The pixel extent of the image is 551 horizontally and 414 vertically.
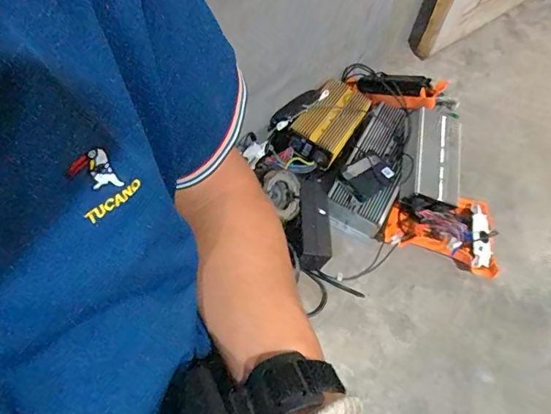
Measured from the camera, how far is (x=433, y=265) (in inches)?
38.85

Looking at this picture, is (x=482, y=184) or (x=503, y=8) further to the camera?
(x=503, y=8)

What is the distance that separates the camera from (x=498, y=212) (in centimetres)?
106.6

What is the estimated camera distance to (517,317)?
0.96 m

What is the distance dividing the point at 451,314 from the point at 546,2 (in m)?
1.03

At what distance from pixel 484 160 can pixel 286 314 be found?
1.01 m

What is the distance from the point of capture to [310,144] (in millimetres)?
978

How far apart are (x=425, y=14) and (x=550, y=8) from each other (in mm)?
437

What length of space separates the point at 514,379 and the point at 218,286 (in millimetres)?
834

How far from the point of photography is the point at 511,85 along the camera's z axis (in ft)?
4.04

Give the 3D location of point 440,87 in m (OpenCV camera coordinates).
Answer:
(0.393, -0.285, 1.051)

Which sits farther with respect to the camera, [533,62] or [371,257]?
[533,62]

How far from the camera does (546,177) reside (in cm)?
110.9

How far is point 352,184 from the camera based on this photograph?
962 mm

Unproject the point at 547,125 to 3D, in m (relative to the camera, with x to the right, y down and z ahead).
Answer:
(0.731, -0.219, 1.184)

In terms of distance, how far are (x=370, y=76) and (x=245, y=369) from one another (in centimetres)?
97.3

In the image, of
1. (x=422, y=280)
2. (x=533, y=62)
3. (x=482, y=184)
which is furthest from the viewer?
(x=533, y=62)

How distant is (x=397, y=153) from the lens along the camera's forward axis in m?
1.02

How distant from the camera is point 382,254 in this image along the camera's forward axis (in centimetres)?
99.6

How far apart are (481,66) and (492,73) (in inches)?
1.51

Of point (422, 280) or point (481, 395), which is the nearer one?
point (481, 395)

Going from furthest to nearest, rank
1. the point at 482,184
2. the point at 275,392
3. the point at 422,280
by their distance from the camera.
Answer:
1. the point at 482,184
2. the point at 422,280
3. the point at 275,392

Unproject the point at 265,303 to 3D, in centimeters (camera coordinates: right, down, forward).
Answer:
(-0.7, 6.5, 29.6)
